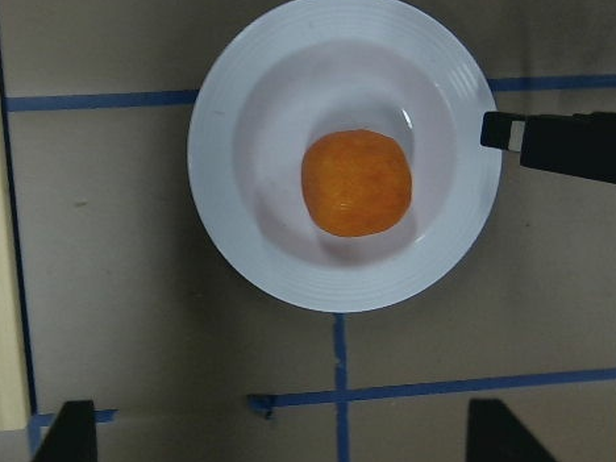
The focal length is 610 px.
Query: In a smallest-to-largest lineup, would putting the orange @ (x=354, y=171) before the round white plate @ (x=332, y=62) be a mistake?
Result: No.
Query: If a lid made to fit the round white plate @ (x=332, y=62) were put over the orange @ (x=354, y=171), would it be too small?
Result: No.
